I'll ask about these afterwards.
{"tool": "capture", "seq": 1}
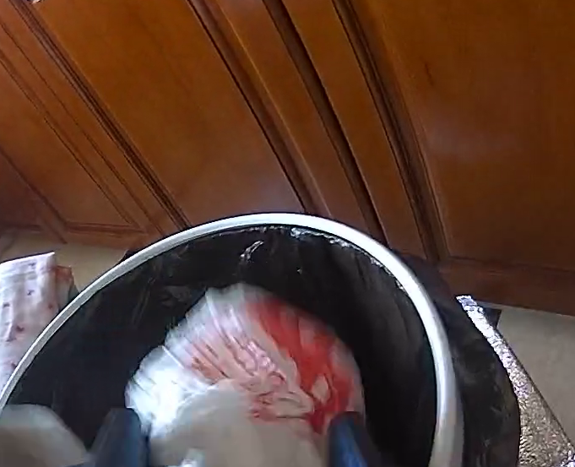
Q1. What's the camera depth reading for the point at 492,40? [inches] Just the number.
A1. 16.6

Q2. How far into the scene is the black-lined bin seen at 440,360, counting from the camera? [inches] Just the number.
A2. 5.7

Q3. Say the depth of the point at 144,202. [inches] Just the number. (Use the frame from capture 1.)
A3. 35.9

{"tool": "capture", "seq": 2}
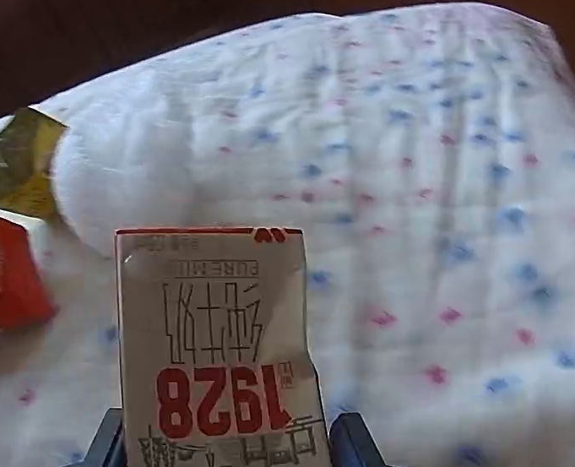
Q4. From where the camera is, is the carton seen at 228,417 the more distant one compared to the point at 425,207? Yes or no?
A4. no

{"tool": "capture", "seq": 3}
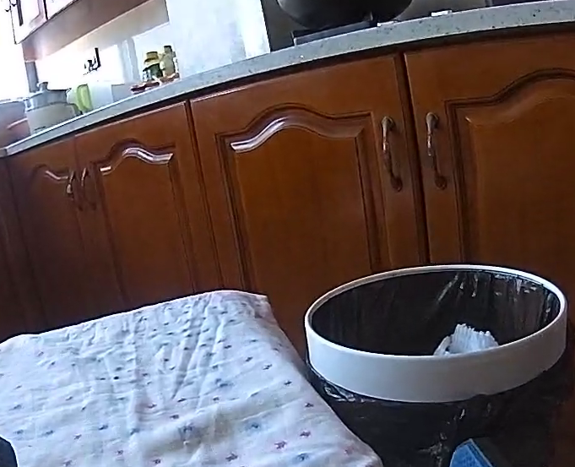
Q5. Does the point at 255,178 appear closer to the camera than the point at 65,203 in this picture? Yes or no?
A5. yes

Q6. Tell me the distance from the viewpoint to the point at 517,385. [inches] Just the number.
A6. 11.3

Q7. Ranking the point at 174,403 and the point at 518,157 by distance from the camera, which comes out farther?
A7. point at 518,157

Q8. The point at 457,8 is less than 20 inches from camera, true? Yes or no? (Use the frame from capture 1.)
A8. yes

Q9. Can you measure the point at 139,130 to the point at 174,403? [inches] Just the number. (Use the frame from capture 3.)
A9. 35.2

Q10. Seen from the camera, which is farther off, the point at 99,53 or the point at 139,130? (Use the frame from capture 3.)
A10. point at 99,53

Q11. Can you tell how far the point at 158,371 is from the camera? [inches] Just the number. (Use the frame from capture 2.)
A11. 4.0

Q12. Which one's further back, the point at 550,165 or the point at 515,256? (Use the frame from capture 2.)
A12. point at 550,165

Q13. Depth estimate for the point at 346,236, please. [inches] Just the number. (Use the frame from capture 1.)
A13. 7.9

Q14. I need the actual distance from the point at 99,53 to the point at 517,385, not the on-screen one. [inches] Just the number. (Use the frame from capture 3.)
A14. 82.5

